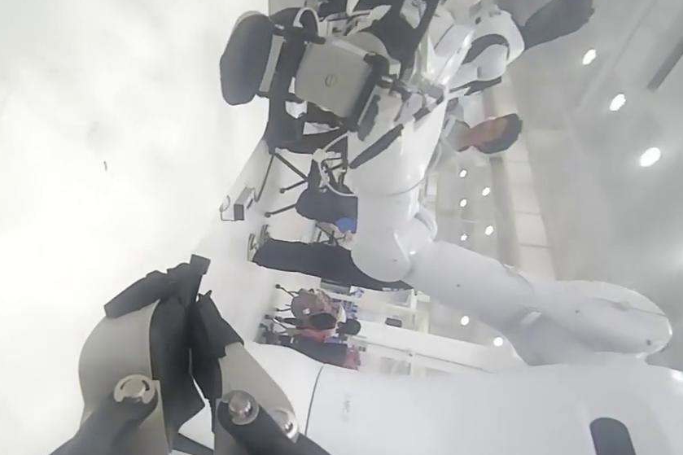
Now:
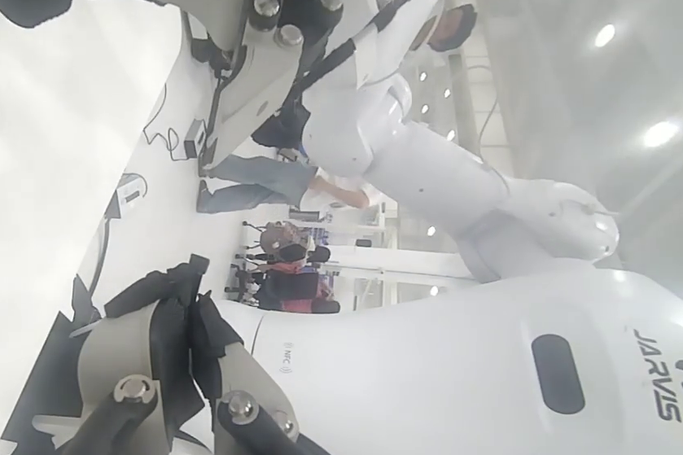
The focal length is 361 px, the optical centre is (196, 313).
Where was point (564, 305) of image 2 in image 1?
[621, 393]
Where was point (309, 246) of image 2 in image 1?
[340, 317]
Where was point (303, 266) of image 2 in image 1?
[331, 336]
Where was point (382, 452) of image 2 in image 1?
out of view
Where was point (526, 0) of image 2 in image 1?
[568, 118]
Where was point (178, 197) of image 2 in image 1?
[221, 254]
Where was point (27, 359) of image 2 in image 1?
hidden
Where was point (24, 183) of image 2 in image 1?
[142, 225]
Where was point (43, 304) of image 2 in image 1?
hidden
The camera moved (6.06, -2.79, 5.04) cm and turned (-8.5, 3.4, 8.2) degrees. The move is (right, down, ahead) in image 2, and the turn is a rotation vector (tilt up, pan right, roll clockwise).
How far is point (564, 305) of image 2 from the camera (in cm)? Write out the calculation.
Same point in image 1: (621, 393)
Lens distortion: small
With the camera's turn undone = (621, 393) rotated by (8.5, -3.4, -8.2) degrees = (573, 280)
Disparity in y = 280 - 305 = -25 px
Pixels from centre = 280 - 313 = -33 px
Depth = (focal length * move down - pixels from centre * move ahead) / disparity = (361 * (-2.79) - (-33) * 5.04) / (-25) = (-1007.19 - (-166.32)) / (-25) = -840.87 / (-25) = 33.6 cm
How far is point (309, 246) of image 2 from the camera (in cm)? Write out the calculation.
Same point in image 1: (340, 317)
Lens distortion: small
With the camera's turn undone = (340, 317) rotated by (8.5, -3.4, -8.2) degrees = (313, 245)
Disparity in x = 313 - 309 = 4 px, too small to triangulate
Depth by eye ~ 405.0 cm
